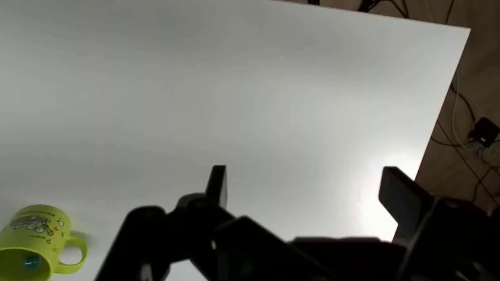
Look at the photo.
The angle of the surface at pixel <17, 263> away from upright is 42 deg.
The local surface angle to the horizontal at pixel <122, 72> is 0 deg.
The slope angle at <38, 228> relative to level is 87 deg.
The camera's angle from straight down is 29 deg.
